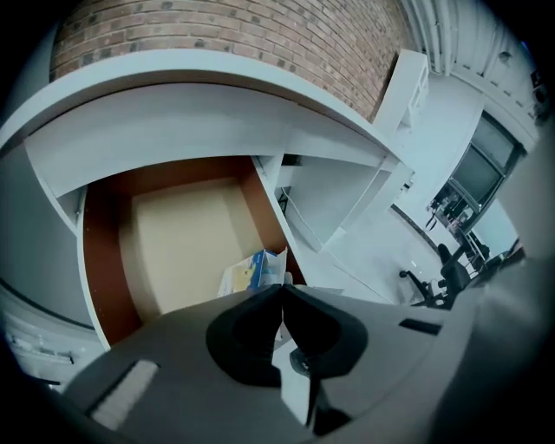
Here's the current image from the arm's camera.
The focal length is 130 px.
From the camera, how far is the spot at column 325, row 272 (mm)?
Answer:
795 mm
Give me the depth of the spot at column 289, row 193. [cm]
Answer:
97.9 cm
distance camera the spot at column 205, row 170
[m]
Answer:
0.240 m
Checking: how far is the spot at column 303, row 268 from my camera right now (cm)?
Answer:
19.5 cm
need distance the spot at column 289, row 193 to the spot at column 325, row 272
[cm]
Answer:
61.7 cm
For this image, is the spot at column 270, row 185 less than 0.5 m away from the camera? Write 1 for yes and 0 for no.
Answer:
1
